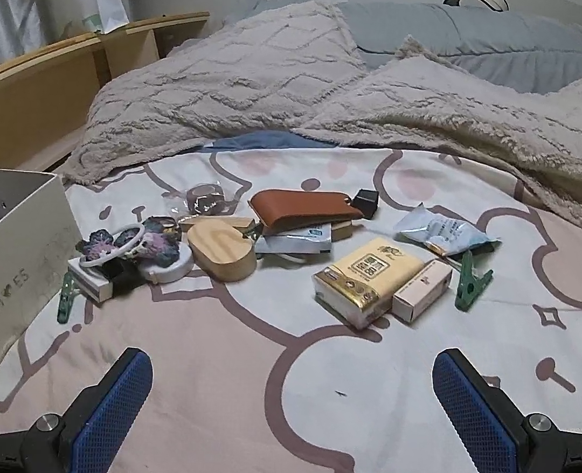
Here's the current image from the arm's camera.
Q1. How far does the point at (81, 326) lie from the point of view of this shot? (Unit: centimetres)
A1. 26.8

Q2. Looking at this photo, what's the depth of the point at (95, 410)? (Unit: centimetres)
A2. 6.8

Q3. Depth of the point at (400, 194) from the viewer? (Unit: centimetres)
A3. 37.2

